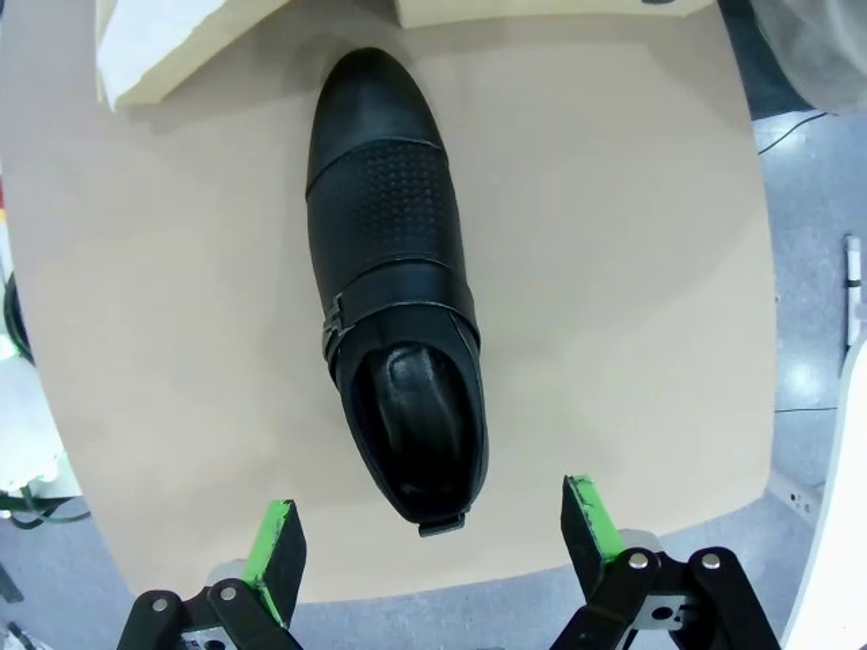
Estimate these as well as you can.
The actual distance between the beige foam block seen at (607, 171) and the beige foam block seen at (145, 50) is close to 29.2 cm.
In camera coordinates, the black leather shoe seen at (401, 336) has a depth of 21.1 cm.
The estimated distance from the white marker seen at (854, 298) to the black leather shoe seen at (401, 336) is 169.8 cm.
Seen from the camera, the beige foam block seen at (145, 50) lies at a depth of 20.5 cm.
